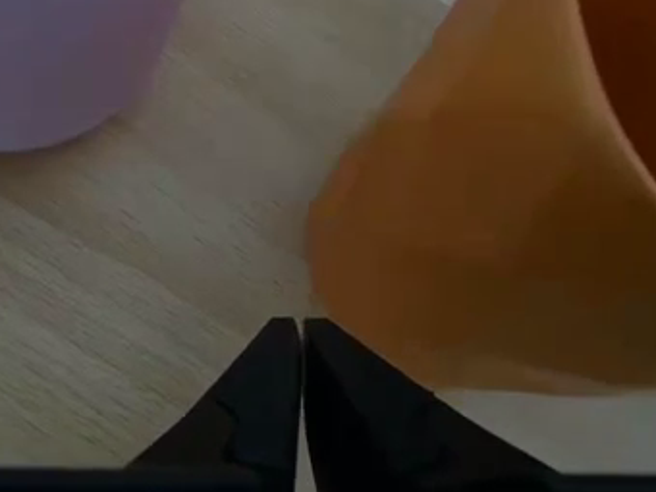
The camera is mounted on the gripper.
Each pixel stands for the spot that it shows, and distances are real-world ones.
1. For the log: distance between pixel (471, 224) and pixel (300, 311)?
7.1 centimeters
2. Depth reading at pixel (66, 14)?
9.4 centimeters
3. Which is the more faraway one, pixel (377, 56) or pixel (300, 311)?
pixel (377, 56)
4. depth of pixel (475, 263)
9.7 centimeters
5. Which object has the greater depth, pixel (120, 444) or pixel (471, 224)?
pixel (120, 444)
